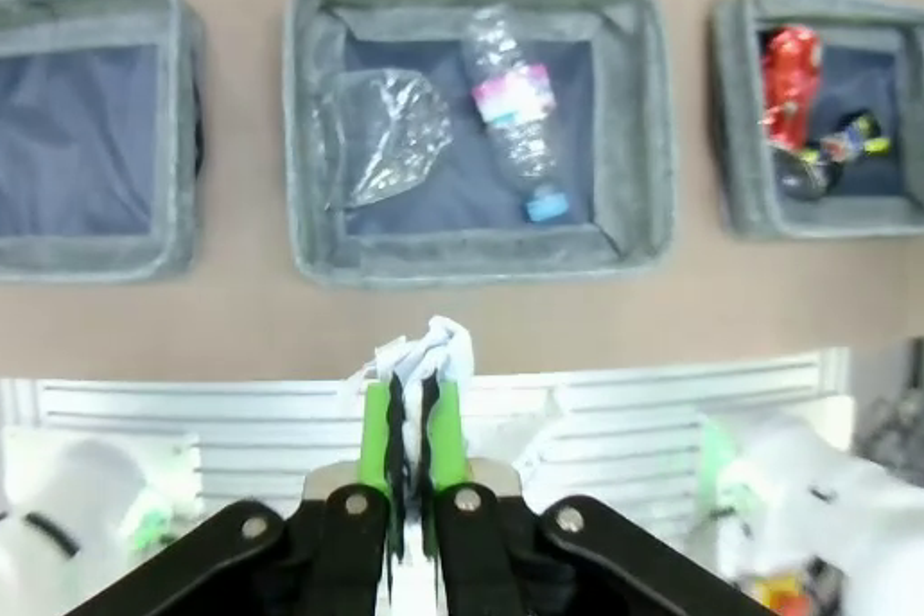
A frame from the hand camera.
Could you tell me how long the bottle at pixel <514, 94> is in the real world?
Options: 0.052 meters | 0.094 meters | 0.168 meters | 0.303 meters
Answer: 0.168 meters
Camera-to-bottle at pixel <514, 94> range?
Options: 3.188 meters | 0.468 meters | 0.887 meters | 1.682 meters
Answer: 0.468 meters
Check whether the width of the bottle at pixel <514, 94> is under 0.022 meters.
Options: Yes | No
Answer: No
